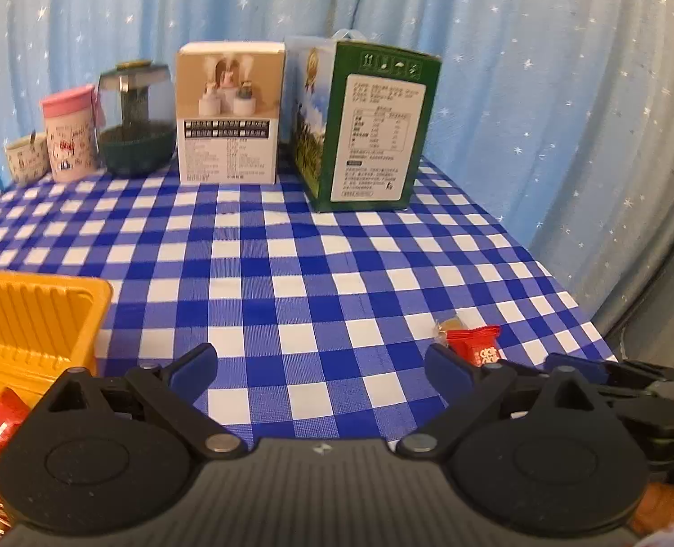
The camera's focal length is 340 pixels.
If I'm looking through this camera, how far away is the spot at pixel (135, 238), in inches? 12.4
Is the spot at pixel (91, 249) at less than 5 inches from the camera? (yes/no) no
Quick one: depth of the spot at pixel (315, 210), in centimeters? 40.0
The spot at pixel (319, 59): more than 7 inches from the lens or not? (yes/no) yes
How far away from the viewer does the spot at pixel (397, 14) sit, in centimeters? 47.7
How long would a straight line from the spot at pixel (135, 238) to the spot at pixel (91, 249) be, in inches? 2.1
